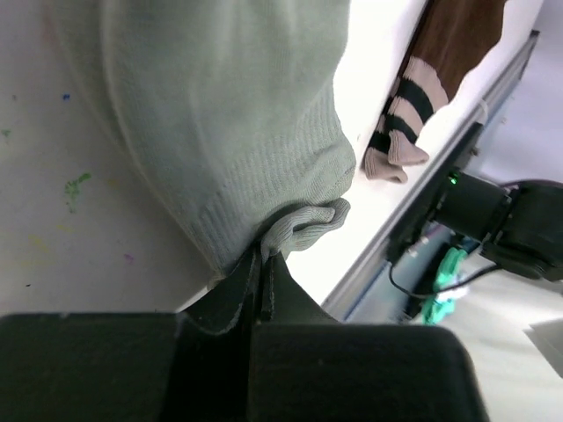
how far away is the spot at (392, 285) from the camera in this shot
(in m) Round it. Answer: Approximately 0.49 m
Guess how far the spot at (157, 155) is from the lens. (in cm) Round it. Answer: Approximately 9 cm
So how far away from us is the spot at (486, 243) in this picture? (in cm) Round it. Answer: Approximately 35 cm
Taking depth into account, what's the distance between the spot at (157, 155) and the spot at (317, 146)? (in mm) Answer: Approximately 68 mm
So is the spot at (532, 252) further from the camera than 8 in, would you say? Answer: Yes
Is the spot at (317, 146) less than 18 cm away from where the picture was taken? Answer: Yes
